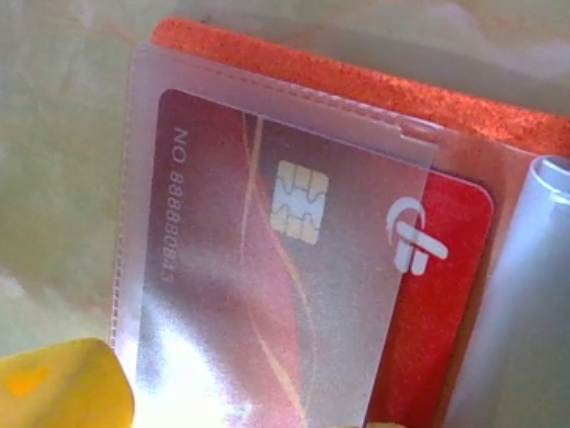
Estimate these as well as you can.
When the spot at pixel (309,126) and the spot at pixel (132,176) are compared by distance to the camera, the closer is the spot at pixel (309,126).
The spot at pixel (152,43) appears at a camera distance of 4.2 inches.
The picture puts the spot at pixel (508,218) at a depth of 2.9 inches.
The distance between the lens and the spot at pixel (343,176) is 3.3 inches.
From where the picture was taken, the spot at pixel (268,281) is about 3.7 inches away.
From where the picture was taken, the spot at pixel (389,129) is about 3.2 inches away.
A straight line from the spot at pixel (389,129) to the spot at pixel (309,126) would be 0.5 inches long.
